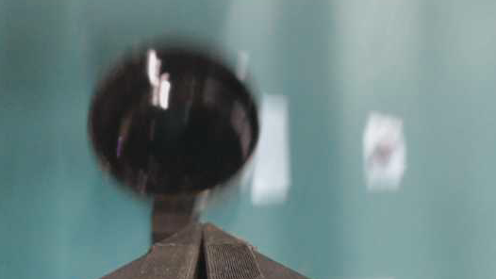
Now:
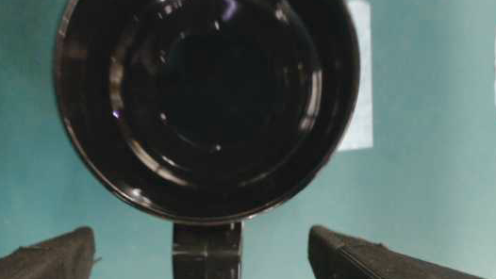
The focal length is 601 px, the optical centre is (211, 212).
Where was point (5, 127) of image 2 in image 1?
[60, 171]
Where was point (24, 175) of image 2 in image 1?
[70, 203]
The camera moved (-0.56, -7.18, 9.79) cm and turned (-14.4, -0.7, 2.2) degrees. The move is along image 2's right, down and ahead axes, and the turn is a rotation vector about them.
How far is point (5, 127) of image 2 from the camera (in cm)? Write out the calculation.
Match in image 1: (60, 171)
Lens distortion: small
Corrected for the turn = (60, 171) rotated by (14.4, 0.7, -2.2) degrees = (56, 20)
Shift in y = 20 - 127 = -107 px
Pixels from centre = 20 - 212 = -192 px
Depth = (focal length × move down - pixels from centre × move ahead) / shift = (601 × (-7.18) - (-192) × 9.79) / (-107) = (-4315.18 - (-1879.68)) / (-107) = -2435.5 / (-107) = 22.8 cm
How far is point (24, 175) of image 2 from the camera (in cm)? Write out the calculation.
Match in image 1: (70, 203)
Lens distortion: small
Corrected for the turn = (70, 203) rotated by (14.4, 0.7, -2.2) degrees = (70, 54)
Shift in y = 54 - 175 = -121 px
Pixels from centre = 54 - 212 = -158 px
Depth = (focal length × move down - pixels from centre × move ahead) / shift = (601 × (-7.18) - (-158) × 9.79) / (-121) = (-4315.18 - (-1546.82)) / (-121) = -2768.36 / (-121) = 22.9 cm
